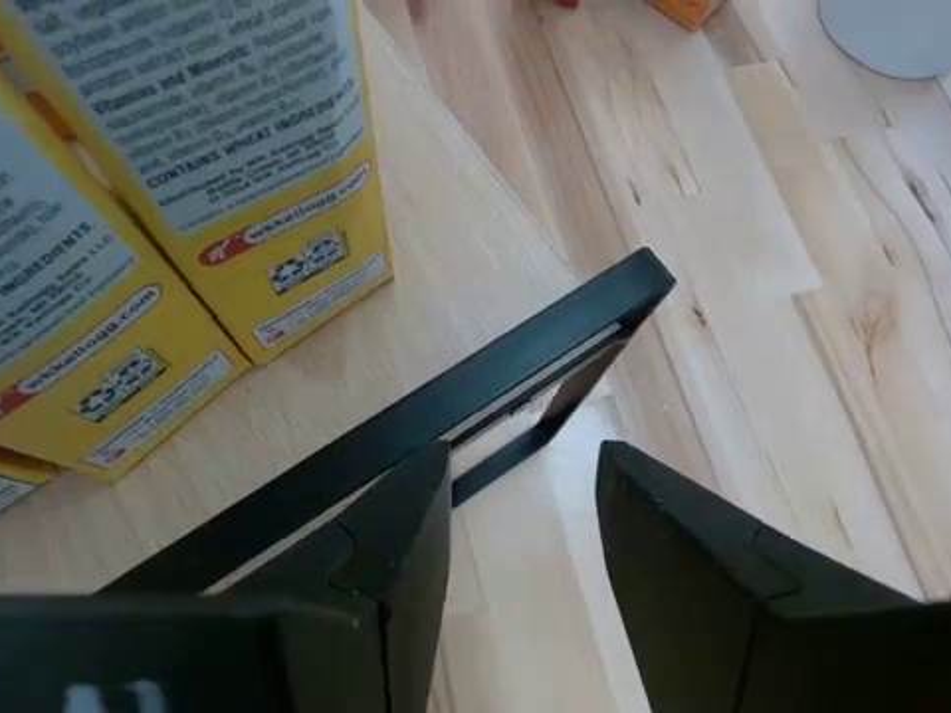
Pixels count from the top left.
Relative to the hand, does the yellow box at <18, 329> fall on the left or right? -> Left
